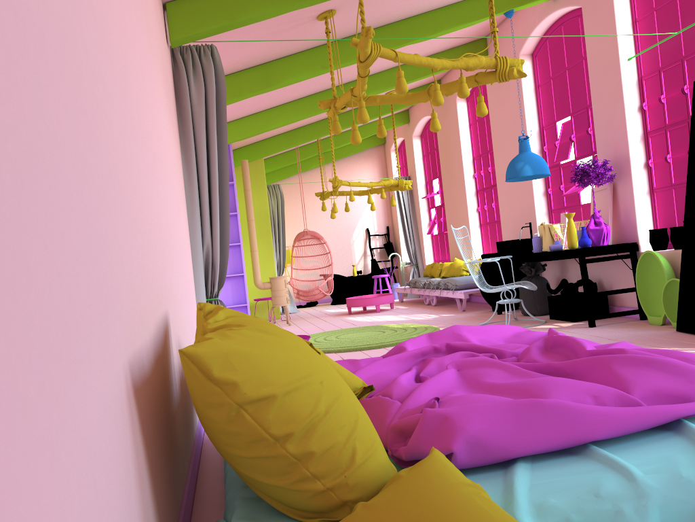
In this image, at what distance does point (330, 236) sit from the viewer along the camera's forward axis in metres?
15.0

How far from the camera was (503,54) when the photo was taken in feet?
28.6

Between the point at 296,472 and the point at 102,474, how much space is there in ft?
2.06

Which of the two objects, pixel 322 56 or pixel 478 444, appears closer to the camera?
pixel 478 444

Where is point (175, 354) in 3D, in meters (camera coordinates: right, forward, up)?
(-0.73, 2.56, -0.37)

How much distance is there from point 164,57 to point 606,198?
490 cm

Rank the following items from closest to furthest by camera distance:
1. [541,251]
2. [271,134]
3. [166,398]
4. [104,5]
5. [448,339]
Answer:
[104,5] → [166,398] → [448,339] → [541,251] → [271,134]

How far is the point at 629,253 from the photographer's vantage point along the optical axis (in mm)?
6344

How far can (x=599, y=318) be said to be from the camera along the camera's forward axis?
6.16 metres

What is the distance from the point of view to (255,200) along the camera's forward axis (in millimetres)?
11445

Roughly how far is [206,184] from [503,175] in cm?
569

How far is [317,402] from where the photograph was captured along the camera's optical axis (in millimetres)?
1647

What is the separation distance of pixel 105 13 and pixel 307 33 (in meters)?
4.74

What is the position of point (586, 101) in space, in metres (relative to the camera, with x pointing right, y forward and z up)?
(2.89, 7.26, 2.00)

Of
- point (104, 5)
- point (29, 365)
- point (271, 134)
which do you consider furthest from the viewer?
point (271, 134)

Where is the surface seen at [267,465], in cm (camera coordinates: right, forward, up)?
(-21, 159, -52)

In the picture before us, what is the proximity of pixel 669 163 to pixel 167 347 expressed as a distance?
5.58 meters

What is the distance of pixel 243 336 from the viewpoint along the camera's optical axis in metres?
1.68

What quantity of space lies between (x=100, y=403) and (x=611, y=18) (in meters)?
6.81

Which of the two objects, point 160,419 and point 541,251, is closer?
point 160,419

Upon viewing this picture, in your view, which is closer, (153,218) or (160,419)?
(160,419)

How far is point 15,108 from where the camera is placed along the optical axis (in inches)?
31.8

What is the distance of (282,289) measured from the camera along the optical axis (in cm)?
999
